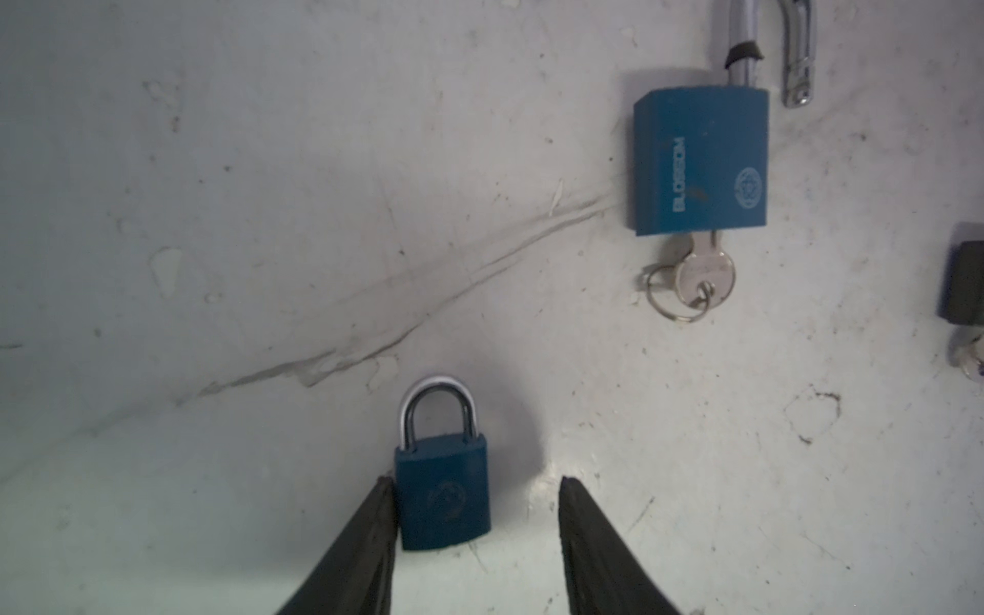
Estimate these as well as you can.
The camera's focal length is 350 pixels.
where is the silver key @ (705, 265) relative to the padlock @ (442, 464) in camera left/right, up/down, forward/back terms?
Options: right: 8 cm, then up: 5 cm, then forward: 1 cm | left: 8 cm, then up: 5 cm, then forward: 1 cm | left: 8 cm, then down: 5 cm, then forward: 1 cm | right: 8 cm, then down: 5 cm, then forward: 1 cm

right: 8 cm, then up: 5 cm, then forward: 1 cm

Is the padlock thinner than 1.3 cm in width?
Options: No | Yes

No

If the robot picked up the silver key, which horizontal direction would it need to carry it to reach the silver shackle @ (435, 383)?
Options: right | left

left

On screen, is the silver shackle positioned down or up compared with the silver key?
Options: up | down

down

